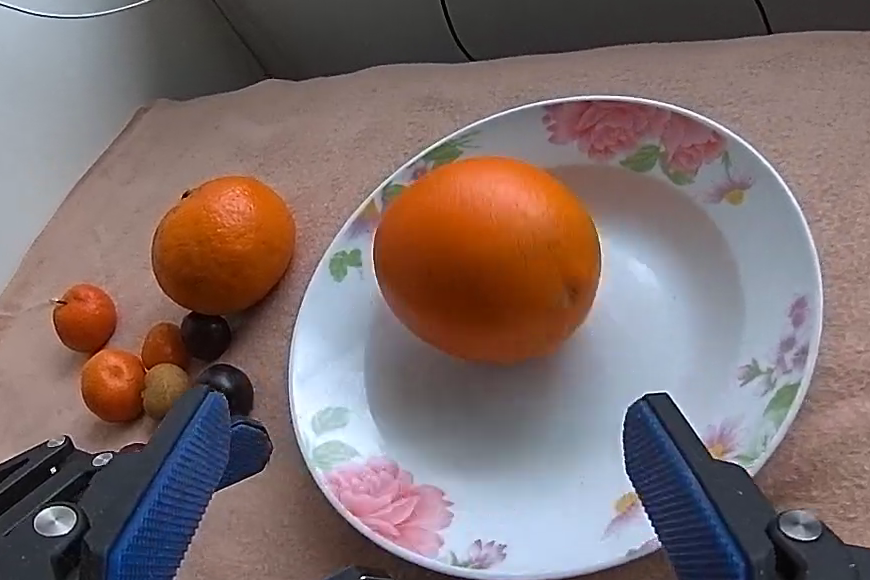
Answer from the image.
**Is the large orange @ (487, 251) narrow enough for the jaws at an opening of 4 centimeters?
A: Yes
B: No**
B

**The flowered plate @ (481, 472) stays where it is. Does the large orange @ (487, 251) need to move up or down in the image to get there?
A: down
B: up**
A

